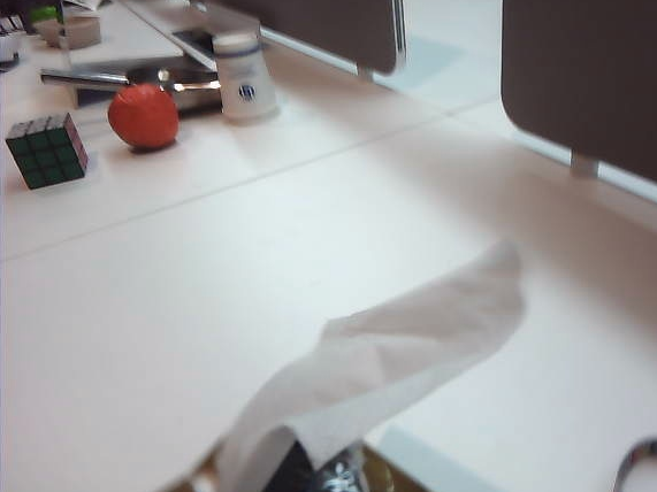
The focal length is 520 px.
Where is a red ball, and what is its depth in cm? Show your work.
Position in the image: (143, 114)
Edge pixels: (143, 83), (143, 150)
Size in the image = 150 - 83 = 67 px
Physical size: about 7.5 cm
Distance = focal length * physical size / size in the image = 520 * 7.5 / 67 = 58.2 cm
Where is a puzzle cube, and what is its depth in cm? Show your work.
Position in the image: (46, 150)
Edge pixels: (39, 119), (56, 184)
Size in the image = sqrt((56 - 39)^2 + (184 - 119)^2) = 67 px
Physical size: about 7.2 cm
Distance = focal length * physical size / size in the image = 520 * 7.2 / 67 = 55.9 cm
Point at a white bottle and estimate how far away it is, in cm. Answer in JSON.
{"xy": [242, 72], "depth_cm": 63.8}
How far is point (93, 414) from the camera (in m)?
0.30
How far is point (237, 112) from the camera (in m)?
0.66
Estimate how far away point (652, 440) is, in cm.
24.3
